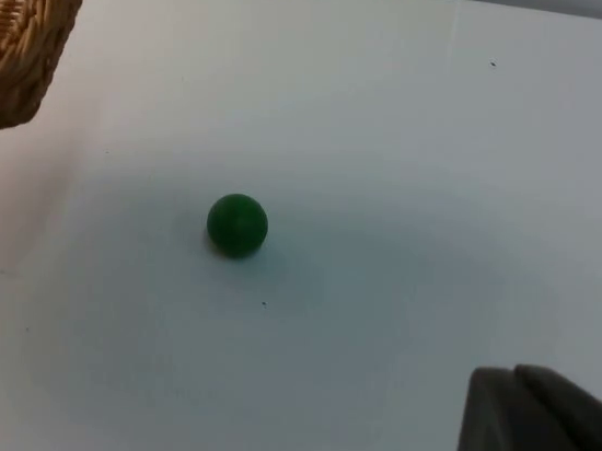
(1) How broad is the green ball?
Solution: 1.8 in
